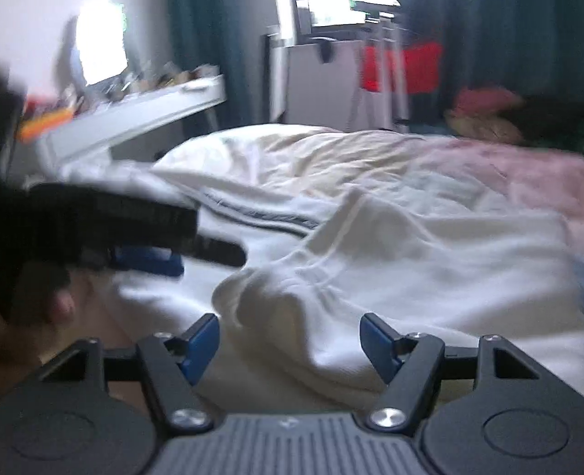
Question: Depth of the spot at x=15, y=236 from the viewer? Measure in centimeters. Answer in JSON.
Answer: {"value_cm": 13.6}

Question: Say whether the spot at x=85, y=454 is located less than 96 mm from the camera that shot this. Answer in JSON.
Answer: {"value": true}

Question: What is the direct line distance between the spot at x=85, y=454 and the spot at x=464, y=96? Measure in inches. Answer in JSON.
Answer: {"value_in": 63.0}

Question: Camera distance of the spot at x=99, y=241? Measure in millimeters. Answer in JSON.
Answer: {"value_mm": 162}

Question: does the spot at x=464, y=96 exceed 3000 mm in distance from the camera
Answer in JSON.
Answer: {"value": false}

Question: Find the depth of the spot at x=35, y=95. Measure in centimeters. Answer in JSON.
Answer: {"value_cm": 127.1}

